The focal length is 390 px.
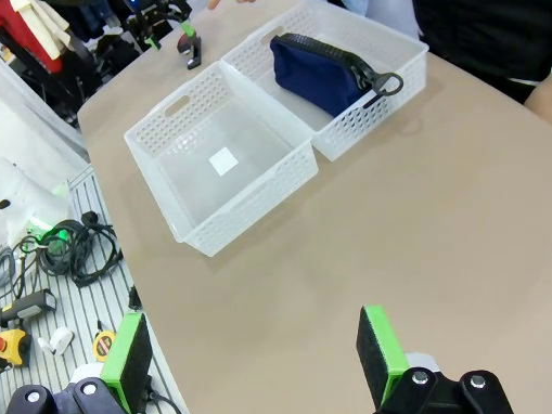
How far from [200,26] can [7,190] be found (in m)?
0.63

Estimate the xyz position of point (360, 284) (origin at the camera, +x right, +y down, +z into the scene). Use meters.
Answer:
(0.097, 0.088, 0.436)

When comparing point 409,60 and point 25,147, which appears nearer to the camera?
point 409,60

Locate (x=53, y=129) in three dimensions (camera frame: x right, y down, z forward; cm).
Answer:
(-127.7, -45.3, 199.6)

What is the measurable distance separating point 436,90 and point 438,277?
28.9cm

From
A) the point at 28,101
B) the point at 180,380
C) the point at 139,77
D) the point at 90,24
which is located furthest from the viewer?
the point at 28,101

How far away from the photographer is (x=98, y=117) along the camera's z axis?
0.87 meters

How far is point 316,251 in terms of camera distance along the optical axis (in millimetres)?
479

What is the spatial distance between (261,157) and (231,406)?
35.5 centimetres

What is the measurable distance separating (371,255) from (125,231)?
403mm

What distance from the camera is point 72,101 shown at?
253.6 centimetres

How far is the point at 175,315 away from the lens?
50.3 centimetres

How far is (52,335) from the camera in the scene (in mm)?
742

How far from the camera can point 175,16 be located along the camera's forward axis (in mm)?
742

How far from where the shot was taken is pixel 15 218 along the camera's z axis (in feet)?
2.72

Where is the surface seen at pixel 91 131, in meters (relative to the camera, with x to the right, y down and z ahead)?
(-0.433, -0.179, 0.849)

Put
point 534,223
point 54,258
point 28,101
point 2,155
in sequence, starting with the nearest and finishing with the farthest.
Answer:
1. point 534,223
2. point 54,258
3. point 2,155
4. point 28,101

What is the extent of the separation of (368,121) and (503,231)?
23.1cm

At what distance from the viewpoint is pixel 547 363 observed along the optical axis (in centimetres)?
30.9

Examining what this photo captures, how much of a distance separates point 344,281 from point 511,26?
467 mm

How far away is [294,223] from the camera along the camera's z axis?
51.2 centimetres

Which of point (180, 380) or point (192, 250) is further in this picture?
point (192, 250)
